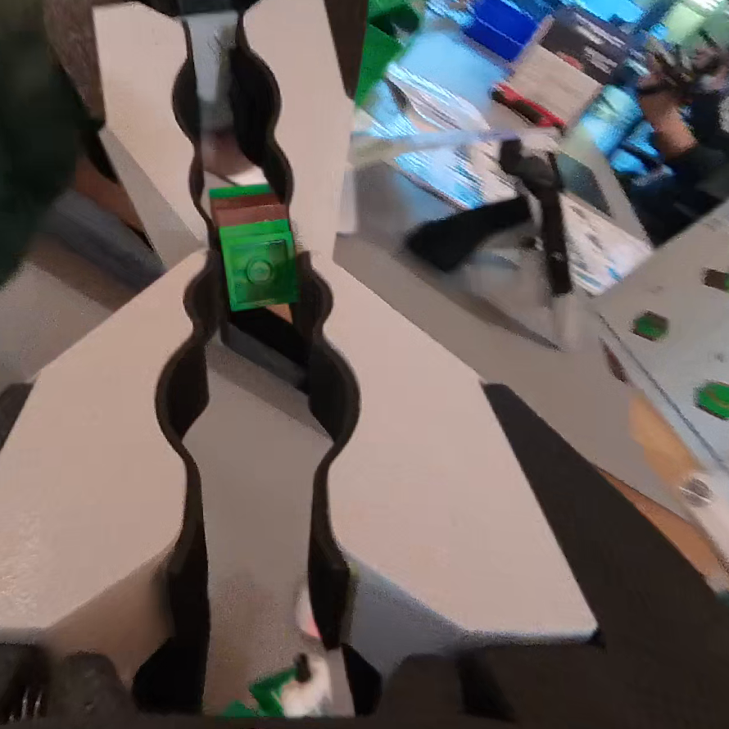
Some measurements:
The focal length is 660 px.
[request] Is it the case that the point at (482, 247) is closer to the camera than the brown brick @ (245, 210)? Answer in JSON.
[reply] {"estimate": false}
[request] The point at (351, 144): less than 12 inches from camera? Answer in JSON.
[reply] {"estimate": false}
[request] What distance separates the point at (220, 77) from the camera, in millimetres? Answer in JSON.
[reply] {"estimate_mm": 206}
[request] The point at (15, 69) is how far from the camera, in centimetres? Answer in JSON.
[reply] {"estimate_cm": 22.6}
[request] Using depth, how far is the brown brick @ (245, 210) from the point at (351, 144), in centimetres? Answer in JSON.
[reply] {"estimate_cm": 49.9}
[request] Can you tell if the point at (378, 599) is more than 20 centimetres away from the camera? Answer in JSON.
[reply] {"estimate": false}
